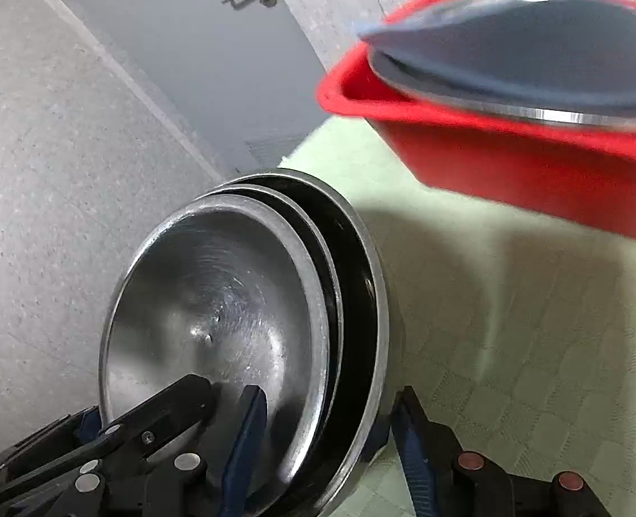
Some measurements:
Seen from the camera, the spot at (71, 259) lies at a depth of 1219 millimetres.
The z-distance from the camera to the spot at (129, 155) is 1393 millimetres.
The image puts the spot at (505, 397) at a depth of 116 millimetres.
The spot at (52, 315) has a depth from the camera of 1152 millimetres.
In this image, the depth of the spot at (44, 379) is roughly 1093 millimetres.
